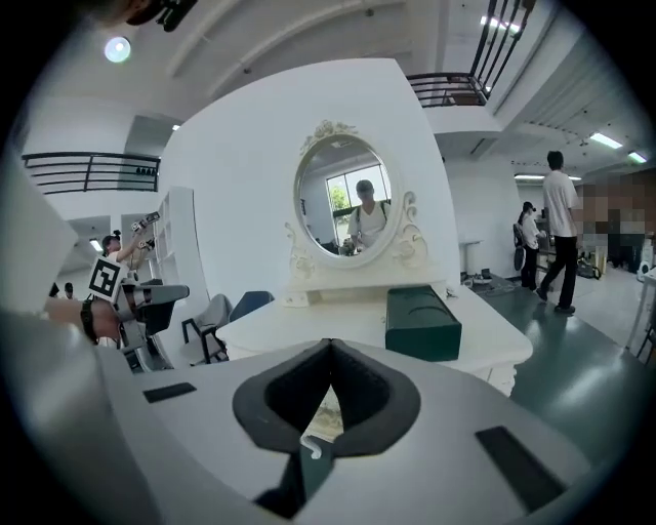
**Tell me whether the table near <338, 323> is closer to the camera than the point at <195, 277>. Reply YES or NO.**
YES

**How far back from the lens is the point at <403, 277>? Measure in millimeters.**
588 millimeters

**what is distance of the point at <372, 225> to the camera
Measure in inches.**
25.8 inches

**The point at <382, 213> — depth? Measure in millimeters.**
629 millimeters

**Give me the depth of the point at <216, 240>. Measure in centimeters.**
108.0 centimeters

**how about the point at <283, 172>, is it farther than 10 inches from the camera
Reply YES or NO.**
YES

